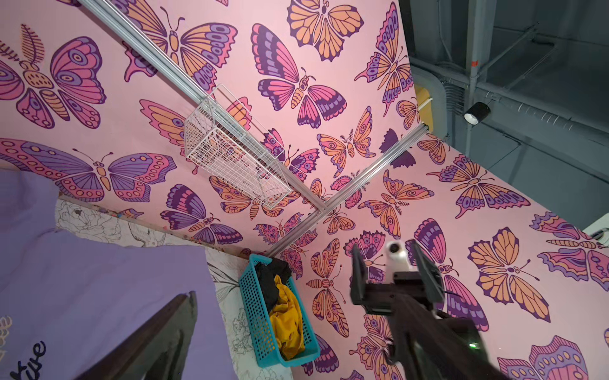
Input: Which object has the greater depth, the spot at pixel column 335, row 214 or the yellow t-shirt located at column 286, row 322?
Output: The spot at pixel column 335, row 214.
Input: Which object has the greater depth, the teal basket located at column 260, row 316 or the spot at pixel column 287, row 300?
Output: The spot at pixel column 287, row 300.
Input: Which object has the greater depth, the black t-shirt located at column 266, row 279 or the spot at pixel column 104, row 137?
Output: The black t-shirt located at column 266, row 279.
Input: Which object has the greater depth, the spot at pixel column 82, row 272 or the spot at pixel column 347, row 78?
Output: The spot at pixel column 347, row 78.
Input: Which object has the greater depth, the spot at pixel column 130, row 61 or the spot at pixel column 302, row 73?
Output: The spot at pixel column 302, row 73.
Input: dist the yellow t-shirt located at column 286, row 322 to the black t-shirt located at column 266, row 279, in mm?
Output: 151 mm.
